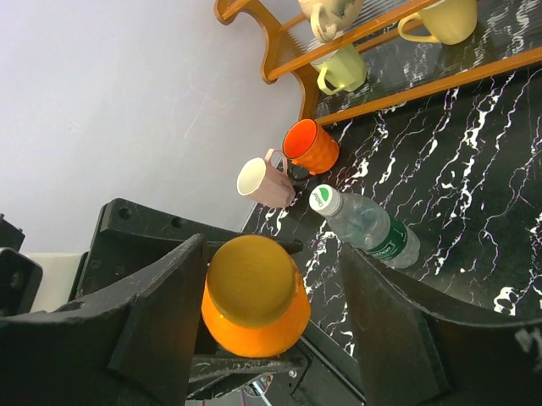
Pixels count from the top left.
(1) What is the 3D position of the orange bottle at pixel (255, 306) relative to the camera, given as x, y, z in m with axes x right, y down, z forward?
Solution: [-0.008, 0.042, 0.140]
